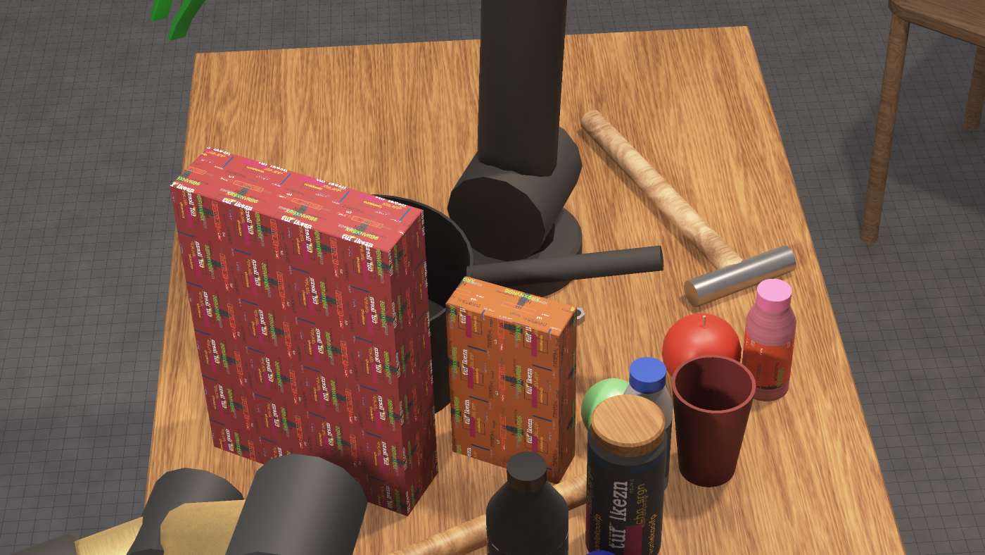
Distance from camera: which is greater, the hammer near (689,223) or the spot at (490,375)?
[A] the hammer near (689,223)
[B] the spot at (490,375)
[A] the hammer near (689,223)
What distance is the box near (310,322) from the camera at?
[A] 0.9 m
[B] 1.5 m
[B] 1.5 m
I want the one farther from the camera, the spot at (519,142) or the bottle near (527,511).
[A] the spot at (519,142)
[B] the bottle near (527,511)
[A] the spot at (519,142)
Kindly provide the distance between the hammer near (689,223) and the bottle near (527,511).
[A] 1.1 m
[B] 0.5 m
[C] 2.4 m
[D] 0.2 m
[B] 0.5 m
Distance from the spot at (183,134) to the box near (310,322)?
[A] 1.9 m
[B] 0.4 m
[C] 0.9 m
[A] 1.9 m
How far from the camera would you say the spot at (243,316) is?
[A] 1.5 m
[B] 0.8 m
[A] 1.5 m
